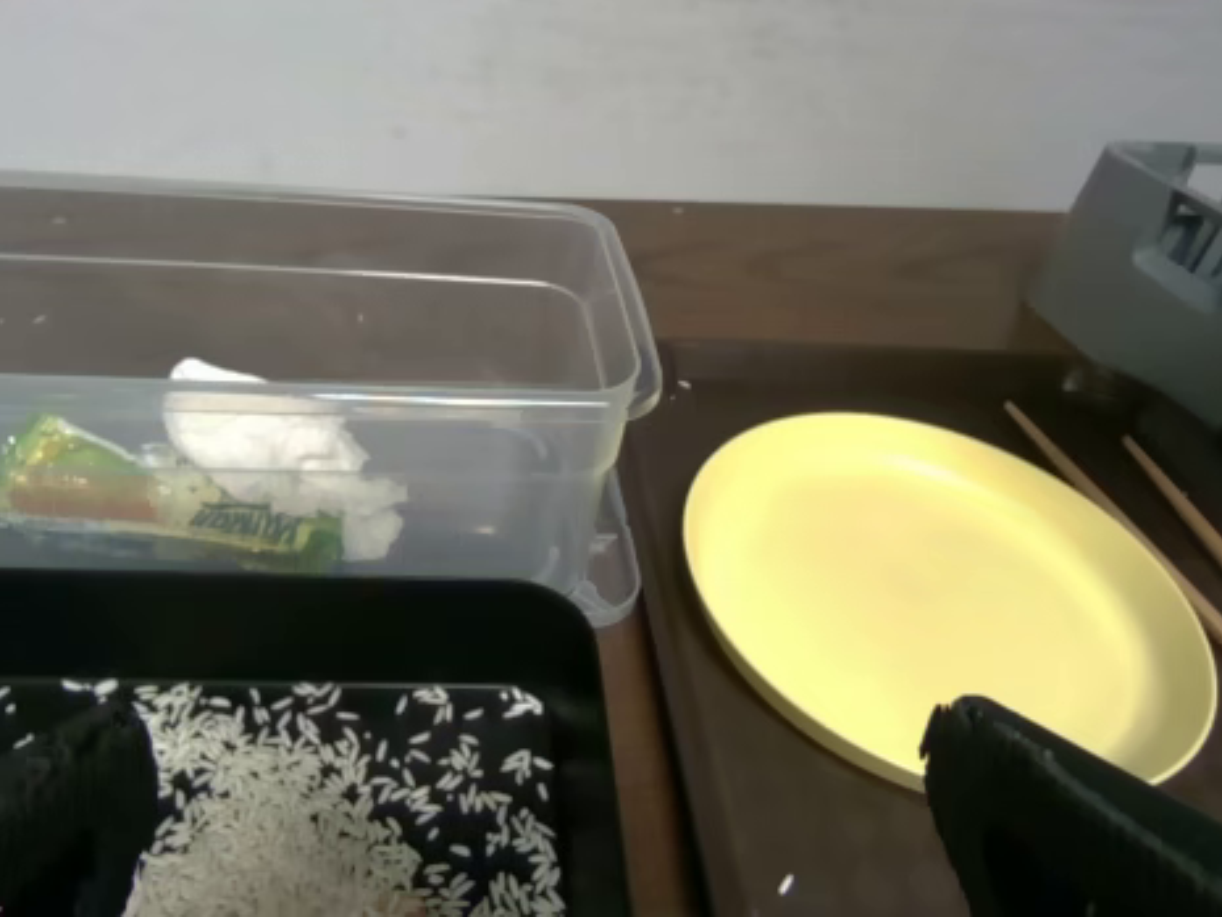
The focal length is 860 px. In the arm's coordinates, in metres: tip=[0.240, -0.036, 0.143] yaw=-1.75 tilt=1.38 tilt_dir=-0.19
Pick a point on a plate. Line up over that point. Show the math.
Plate: pixel (918, 579)
Going straight down, the gripper lands: below the image
Error right in the image: about 0.162 m
Error up in the image: about 0.176 m
Image right, in the arm's axes = (cos(yaw), sin(yaw)) = (cos(-1.75), sin(-1.75)) = (-0.178, -0.984)
Image up, in the arm's axes = (-sin(yaw), cos(yaw)) = (0.984, -0.178)
Move = error right * image right + error up * image up = 0.162 * (-0.178, -0.984) + 0.176 * (0.984, -0.178) = (0.144, -0.191) m
Goal = tip + move = (0.240, -0.036) + (0.144, -0.191) = (0.384, -0.227) m
Distance to move = sqrt(0.144^2 + (-0.191)^2) = 0.239 m
Already lined up (within 0.02 m)? 0.239 >= 0.02, so no
